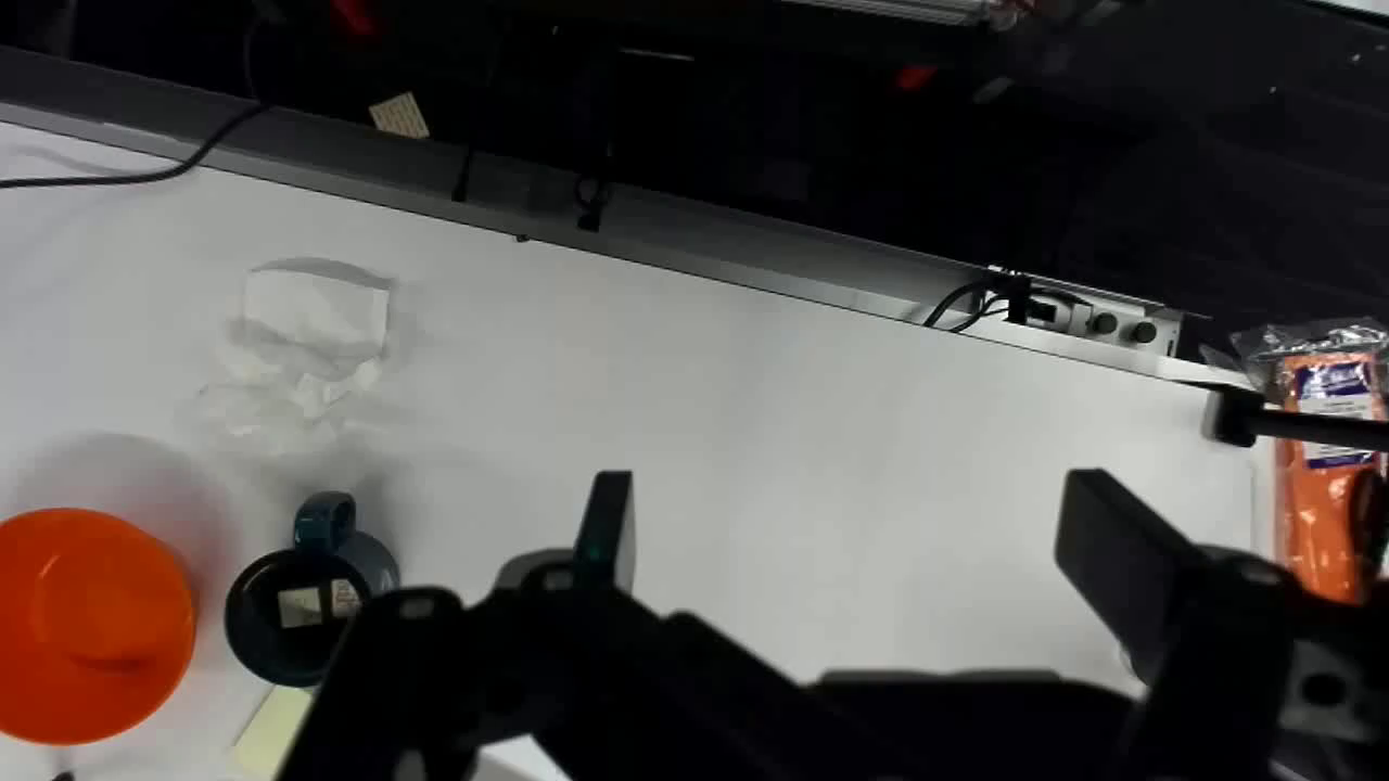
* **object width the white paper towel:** 12 cm
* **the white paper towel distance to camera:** 65 cm
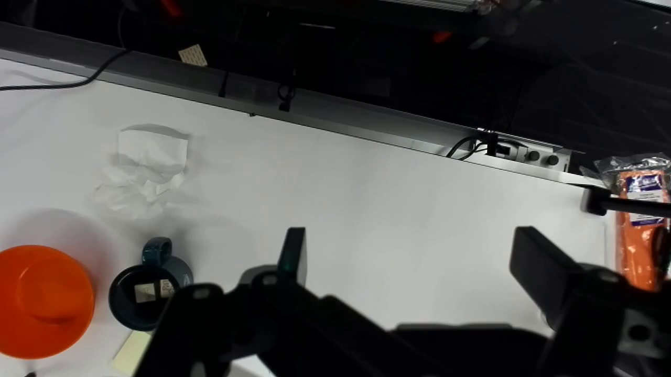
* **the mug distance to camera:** 57 cm
